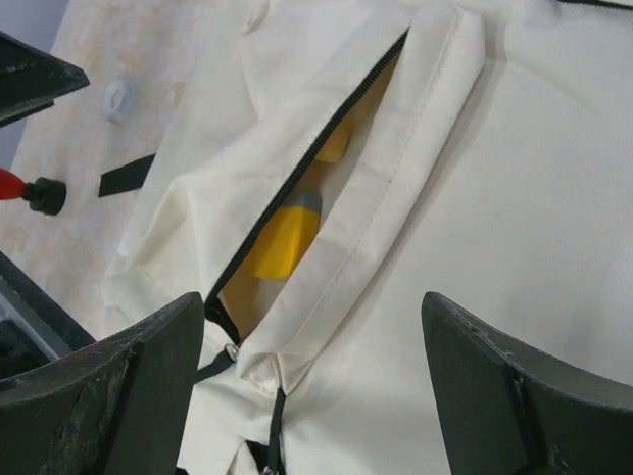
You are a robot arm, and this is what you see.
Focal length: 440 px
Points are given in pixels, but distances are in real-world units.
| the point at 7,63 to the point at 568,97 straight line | 340 millimetres |
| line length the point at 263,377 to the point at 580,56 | 234 millimetres |
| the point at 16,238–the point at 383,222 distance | 519 millimetres |
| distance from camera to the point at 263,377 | 252 millimetres |
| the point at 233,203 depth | 233 millimetres |
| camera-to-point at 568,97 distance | 210 millimetres |
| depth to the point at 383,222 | 231 millimetres |
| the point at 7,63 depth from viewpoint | 294 millimetres |
